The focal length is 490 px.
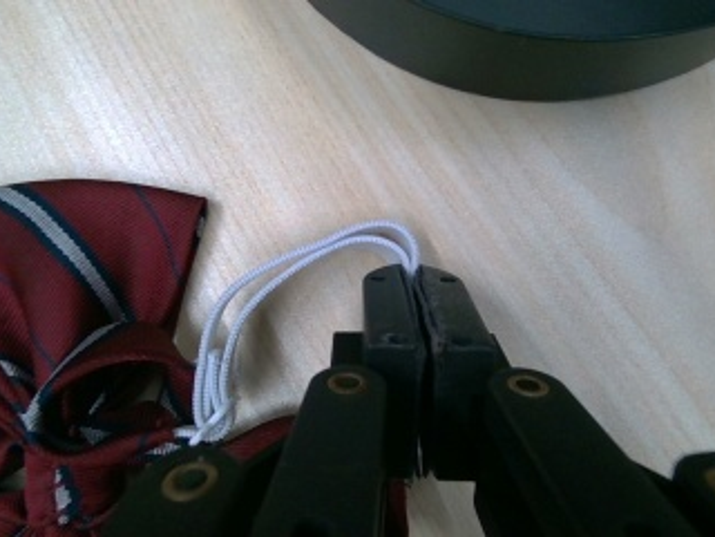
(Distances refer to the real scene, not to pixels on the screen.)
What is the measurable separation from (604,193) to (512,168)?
0.86 inches

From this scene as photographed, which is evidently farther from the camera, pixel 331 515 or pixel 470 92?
pixel 470 92

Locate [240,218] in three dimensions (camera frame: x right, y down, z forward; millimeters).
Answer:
(-28, -12, 115)

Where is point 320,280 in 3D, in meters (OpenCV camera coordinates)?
(-0.009, 0.003, 0.114)

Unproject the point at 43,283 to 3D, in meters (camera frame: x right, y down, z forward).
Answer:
(-0.068, 0.003, 0.105)

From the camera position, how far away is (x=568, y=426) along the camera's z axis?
61mm

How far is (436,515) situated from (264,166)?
89 millimetres

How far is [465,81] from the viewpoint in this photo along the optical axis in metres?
0.107

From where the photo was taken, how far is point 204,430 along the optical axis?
0.281ft

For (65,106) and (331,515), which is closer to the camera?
(331,515)

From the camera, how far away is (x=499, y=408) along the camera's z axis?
65 mm

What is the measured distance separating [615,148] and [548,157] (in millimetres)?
16

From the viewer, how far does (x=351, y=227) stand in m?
0.112

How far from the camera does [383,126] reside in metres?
0.114

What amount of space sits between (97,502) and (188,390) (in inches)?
1.18

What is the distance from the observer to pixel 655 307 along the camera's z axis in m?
0.111

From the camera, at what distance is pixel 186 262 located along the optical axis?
112 millimetres

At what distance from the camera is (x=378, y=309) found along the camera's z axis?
0.271 ft

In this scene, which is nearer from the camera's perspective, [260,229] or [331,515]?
[331,515]

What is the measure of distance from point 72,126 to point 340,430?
103mm

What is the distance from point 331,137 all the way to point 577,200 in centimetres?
5.9
